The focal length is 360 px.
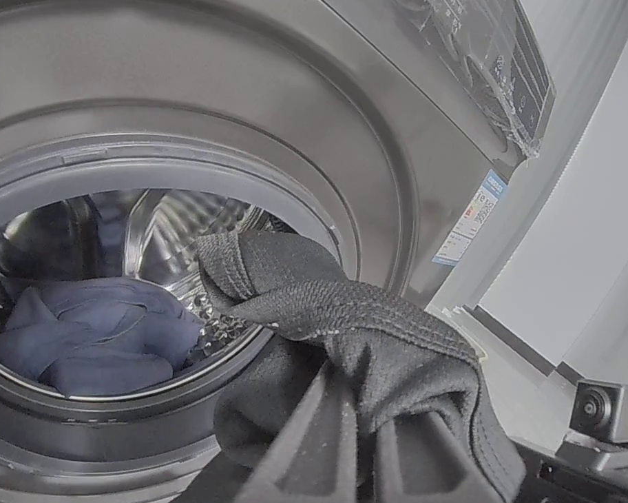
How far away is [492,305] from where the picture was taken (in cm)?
227.9

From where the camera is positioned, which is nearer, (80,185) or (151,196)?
(80,185)

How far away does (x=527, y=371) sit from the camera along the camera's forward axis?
1.94 meters

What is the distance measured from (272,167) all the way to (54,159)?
111 millimetres

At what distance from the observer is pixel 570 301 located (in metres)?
1.96

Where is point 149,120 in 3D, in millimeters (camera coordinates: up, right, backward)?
(57, -77, -150)

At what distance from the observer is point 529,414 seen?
146.8cm

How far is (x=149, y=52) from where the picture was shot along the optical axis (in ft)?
0.43

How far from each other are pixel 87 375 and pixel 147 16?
1.167 ft

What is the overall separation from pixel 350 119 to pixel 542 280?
237.8 centimetres

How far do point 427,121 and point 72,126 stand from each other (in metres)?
0.21

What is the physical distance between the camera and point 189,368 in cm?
40.8

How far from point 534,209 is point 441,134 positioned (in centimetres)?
226.2

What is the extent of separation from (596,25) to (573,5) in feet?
1.40

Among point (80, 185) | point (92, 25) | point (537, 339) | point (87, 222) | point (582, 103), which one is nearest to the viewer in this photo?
point (92, 25)

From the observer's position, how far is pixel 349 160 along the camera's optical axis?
228 mm

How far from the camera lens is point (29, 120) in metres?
0.12

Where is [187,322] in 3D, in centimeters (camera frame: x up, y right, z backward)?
(-10.0, -17.2, -48.8)

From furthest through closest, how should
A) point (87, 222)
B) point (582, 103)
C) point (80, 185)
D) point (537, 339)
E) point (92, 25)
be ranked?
point (537, 339)
point (582, 103)
point (87, 222)
point (80, 185)
point (92, 25)

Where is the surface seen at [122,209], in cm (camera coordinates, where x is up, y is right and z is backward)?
(4.7, -25.3, -44.5)

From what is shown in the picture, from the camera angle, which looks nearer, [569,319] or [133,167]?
[133,167]

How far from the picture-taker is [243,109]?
171 mm

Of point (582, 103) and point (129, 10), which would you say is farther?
point (582, 103)
